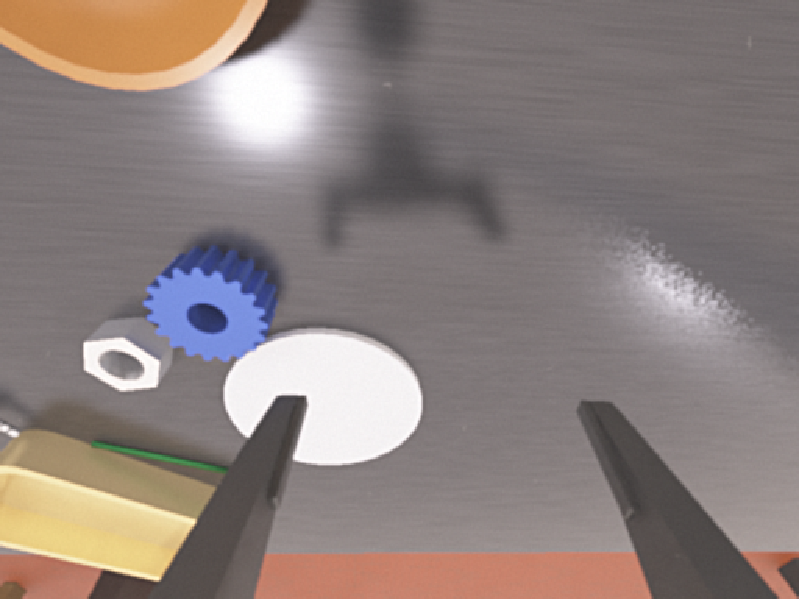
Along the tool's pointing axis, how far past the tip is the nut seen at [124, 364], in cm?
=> 3.8 centimeters
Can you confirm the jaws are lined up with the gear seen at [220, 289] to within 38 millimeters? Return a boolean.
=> False
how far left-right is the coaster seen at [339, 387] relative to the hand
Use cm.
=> Left: 4.0 centimeters
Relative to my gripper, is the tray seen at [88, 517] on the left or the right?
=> Left
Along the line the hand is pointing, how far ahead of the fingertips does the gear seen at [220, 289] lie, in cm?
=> 3.1 centimeters
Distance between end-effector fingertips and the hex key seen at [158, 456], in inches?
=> 6.9 inches
